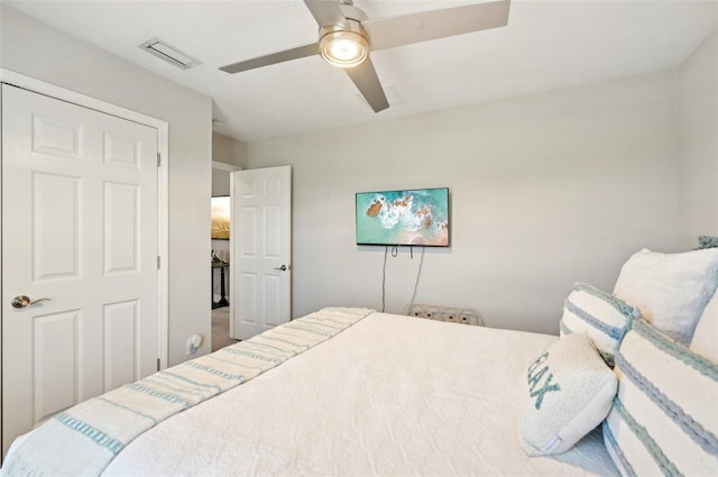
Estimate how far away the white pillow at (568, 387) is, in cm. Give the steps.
Edges: (567, 334), (567, 450)
Real size ≈ 32.4 cm
Size in pixels = 450 − 334 = 116 px
Focal length ≈ 310 px
Depth = focal length × real size ÷ size in pixels = 310 × 32.4 ÷ 116 = 86.6 cm
